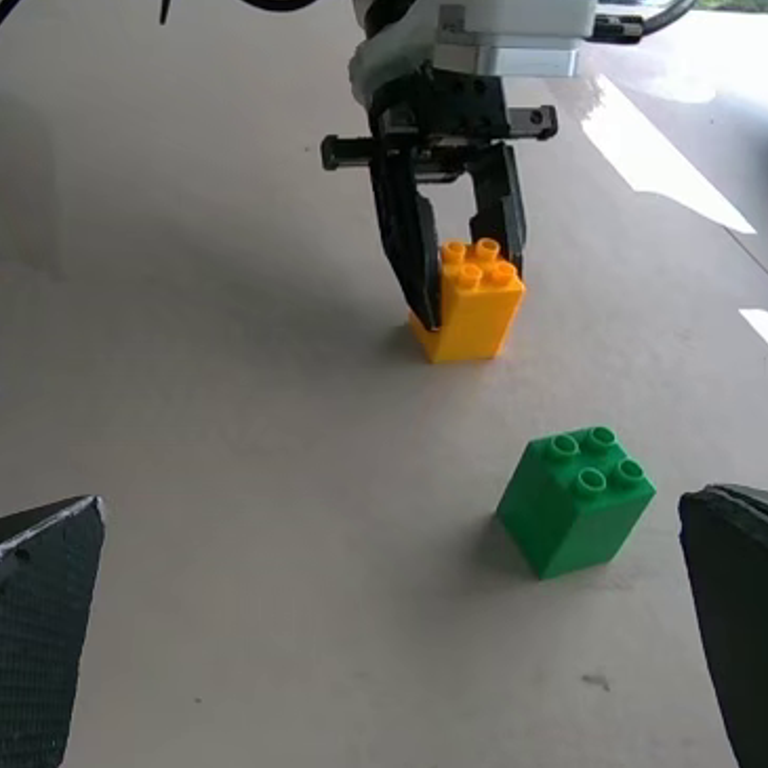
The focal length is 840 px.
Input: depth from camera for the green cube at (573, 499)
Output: I'd say 24.2 cm.
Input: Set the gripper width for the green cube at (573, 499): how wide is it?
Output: I'd estimate 4.5 cm.
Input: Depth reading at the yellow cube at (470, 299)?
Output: Somewhere near 30.6 cm.
